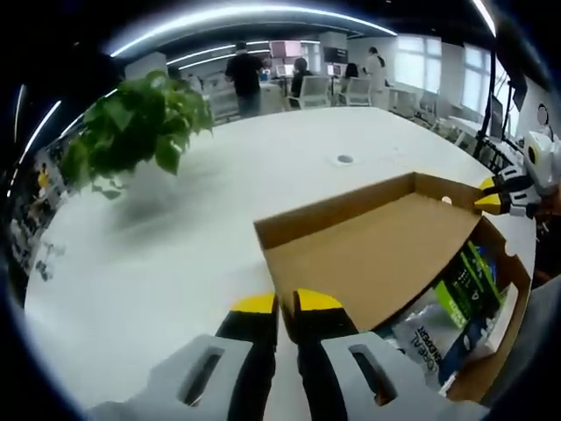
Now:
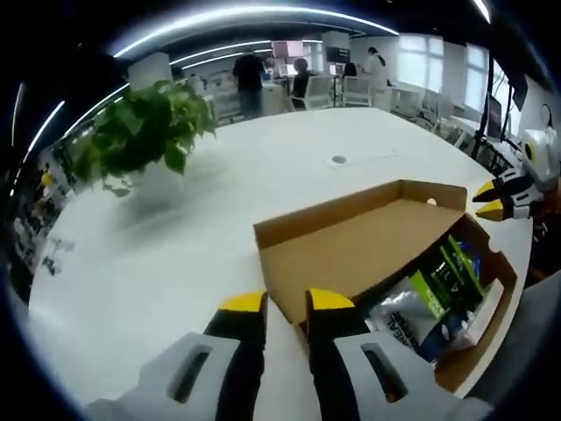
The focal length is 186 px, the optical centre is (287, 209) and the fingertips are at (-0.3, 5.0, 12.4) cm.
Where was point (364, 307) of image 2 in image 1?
[387, 324]
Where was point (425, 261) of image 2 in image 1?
[448, 271]
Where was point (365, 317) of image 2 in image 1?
[387, 333]
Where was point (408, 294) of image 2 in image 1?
[432, 307]
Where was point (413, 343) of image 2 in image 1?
[436, 357]
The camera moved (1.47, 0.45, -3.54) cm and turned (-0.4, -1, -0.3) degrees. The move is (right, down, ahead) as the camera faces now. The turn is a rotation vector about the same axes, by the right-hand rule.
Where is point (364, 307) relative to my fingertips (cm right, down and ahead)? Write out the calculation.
In image 1: (387, 324)
Lens distortion: too large to triangulate
Estimated depth: about 16.6 cm
Right of the camera: about 8.2 cm
Down from the camera: about 10.5 cm
From the fingertips = (right, down, depth) - fingertips = (8.2, 10.5, 16.6) - (-0.3, 5.0, 12.4) = (8.5, 5.5, 4.2) cm
Between the fingers? no
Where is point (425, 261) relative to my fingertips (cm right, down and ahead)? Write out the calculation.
In image 1: (448, 271)
Lens distortion: too large to triangulate
Estimated depth: about 17.6 cm
Right of the camera: about 17.1 cm
Down from the camera: about 6.5 cm
From the fingertips = (right, down, depth) - fingertips = (17.1, 6.5, 17.6) - (-0.3, 5.0, 12.4) = (17.4, 1.5, 5.2) cm
Between the fingers? no
